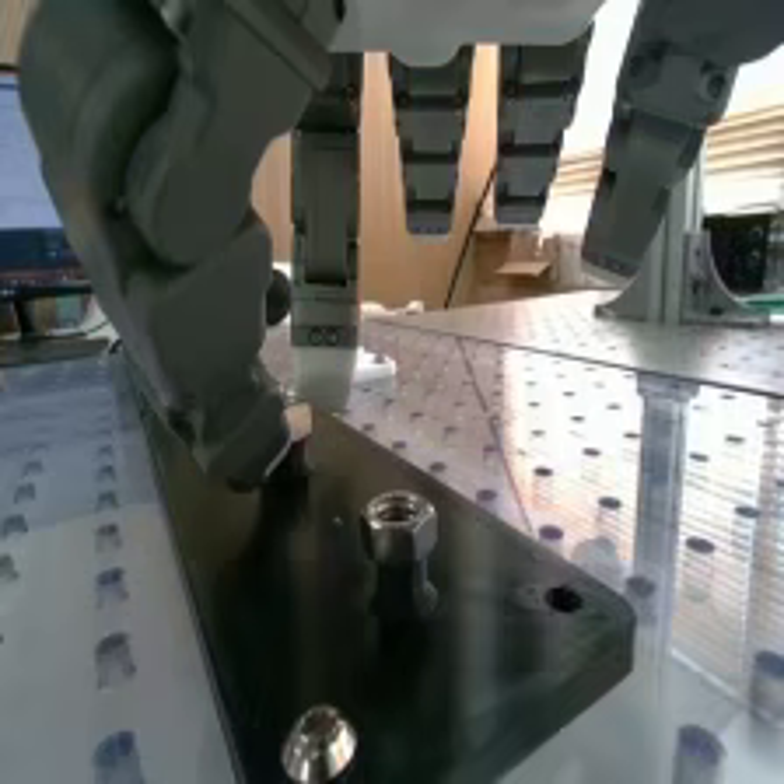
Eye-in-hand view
Query: Not the length, the width: how wide is the larger nut located at (400, 526)? Reply in plain English.
Result: Roughly 13 millimeters.
